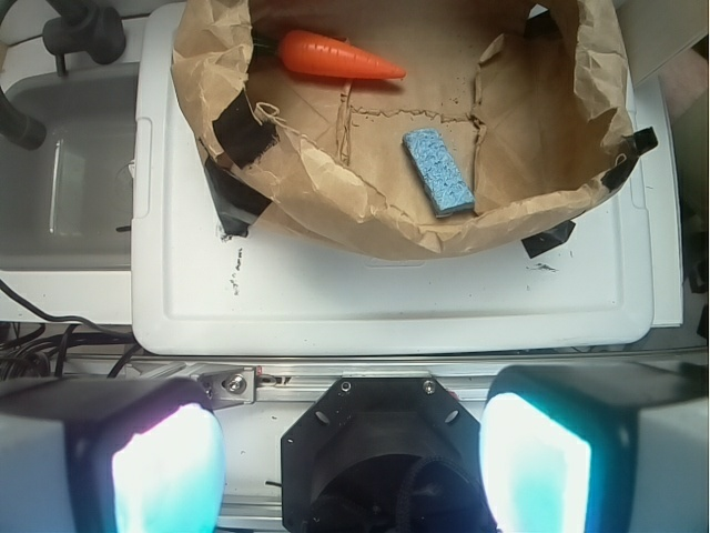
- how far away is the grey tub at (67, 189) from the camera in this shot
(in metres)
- Approx. 0.327 m.
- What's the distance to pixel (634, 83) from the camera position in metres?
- Approx. 0.284 m.
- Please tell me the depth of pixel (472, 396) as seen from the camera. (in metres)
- Approx. 0.277 m.
